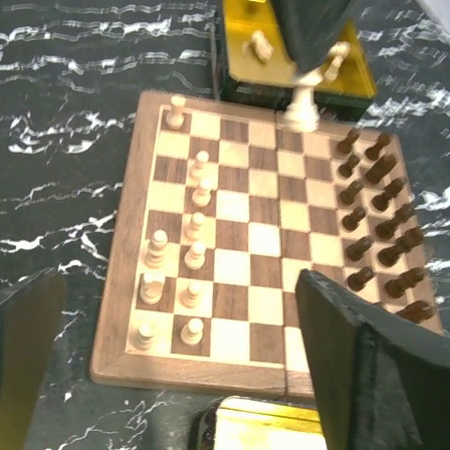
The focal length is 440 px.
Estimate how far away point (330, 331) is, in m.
0.11
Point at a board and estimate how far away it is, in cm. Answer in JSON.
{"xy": [274, 233], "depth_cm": 39.0}
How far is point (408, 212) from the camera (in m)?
0.38
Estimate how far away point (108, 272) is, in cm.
34.4
